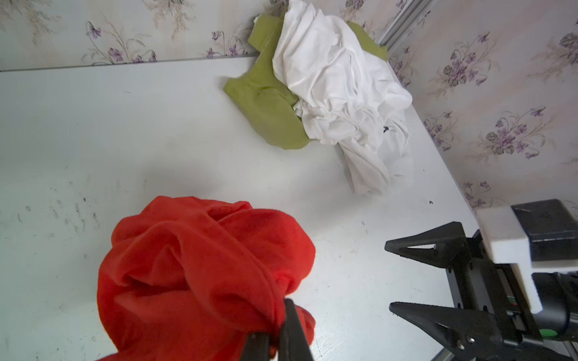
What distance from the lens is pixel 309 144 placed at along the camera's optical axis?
506 mm

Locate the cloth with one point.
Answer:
(186, 281)

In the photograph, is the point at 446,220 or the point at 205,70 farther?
the point at 446,220

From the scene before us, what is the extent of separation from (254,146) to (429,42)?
0.630 meters

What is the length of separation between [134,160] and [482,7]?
852 millimetres

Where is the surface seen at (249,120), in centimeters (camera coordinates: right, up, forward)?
(-8.5, 11.8, 46.9)

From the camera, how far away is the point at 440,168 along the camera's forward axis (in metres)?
0.647

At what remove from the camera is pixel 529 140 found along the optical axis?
0.580 m

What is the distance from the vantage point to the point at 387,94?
52.9cm

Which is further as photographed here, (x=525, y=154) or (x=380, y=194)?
(x=525, y=154)

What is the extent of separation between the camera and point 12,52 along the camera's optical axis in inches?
13.21

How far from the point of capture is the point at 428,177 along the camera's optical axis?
2.024ft

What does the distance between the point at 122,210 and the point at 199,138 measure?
0.171 meters

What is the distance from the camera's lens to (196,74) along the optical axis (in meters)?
0.458

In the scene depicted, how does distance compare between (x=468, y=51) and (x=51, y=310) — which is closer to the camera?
(x=51, y=310)

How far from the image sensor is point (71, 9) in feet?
1.102

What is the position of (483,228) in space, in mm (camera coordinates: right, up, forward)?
(150, -35, 182)

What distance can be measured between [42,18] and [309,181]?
508 mm
